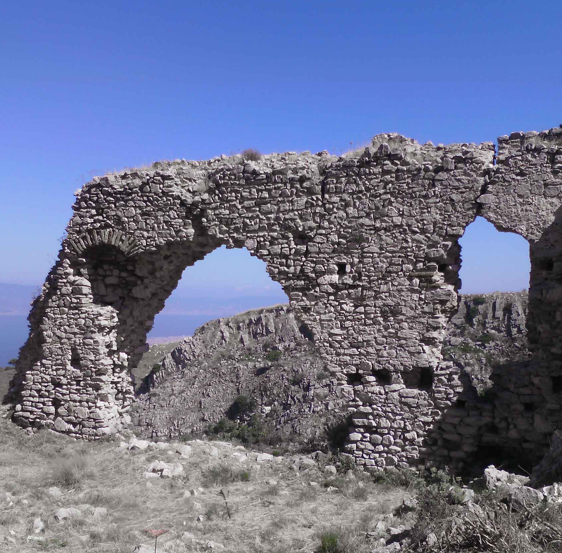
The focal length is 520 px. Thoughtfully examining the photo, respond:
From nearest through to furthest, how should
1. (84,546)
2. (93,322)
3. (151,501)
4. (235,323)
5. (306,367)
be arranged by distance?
(84,546) → (151,501) → (93,322) → (306,367) → (235,323)

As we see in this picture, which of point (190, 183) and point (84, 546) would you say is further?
point (190, 183)

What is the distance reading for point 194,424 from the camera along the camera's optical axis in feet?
100

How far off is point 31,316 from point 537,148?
963 cm

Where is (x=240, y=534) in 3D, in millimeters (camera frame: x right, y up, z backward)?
(-463, -2977, -5937)

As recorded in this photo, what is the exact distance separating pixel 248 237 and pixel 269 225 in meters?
0.43

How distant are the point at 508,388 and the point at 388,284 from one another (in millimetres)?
2361

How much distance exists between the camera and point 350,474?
7874mm

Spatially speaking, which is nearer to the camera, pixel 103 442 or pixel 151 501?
pixel 151 501

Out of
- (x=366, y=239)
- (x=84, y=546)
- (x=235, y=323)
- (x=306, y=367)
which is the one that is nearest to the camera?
(x=84, y=546)

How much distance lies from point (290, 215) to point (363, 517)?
15.4 feet

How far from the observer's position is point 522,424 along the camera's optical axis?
761cm

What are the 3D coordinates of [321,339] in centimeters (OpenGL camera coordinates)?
(67, -104, -847)

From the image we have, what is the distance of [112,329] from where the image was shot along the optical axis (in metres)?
10.2

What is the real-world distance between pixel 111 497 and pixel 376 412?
4109mm

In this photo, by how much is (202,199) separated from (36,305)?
168 inches

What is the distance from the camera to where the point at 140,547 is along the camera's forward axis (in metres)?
4.96

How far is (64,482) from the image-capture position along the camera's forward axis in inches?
295

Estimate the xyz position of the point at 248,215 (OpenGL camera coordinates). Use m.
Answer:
(-0.56, 1.06, -8.89)

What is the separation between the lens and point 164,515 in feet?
21.2

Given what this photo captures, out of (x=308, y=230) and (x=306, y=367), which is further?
(x=306, y=367)

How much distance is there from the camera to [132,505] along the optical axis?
681 centimetres

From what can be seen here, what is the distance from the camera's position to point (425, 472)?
7740 millimetres
